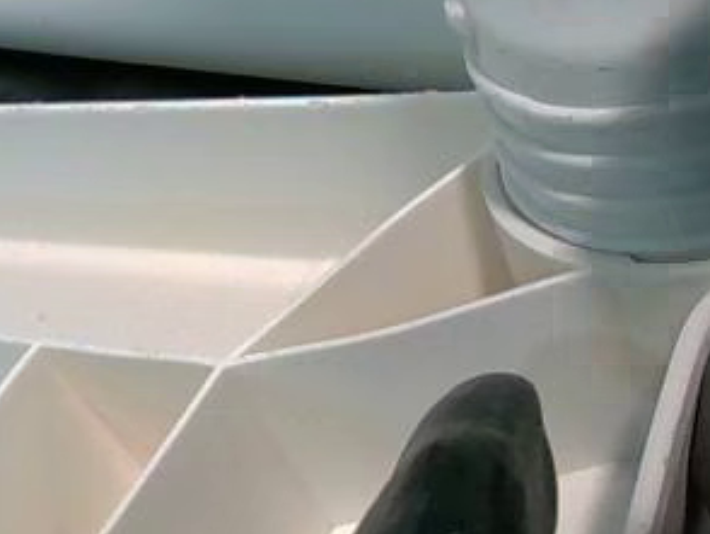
The distance from the camera to point (530, 235) is 12.2 cm.
The distance between the lens and point (315, 416) is 13.5 cm.
Looking through the camera, point (22, 346) is about 16.4 cm away.
The vector from point (677, 399) to point (472, 221) has a length of 5.3 cm.
Measured from the camera, point (631, 175) is 10.1 cm away.
The depth of point (59, 199) is 24.4 cm.
The estimated distance from point (59, 199) to point (315, 416) is 13.1 cm.
The camera is separated from point (677, 399) by 9.1 cm.
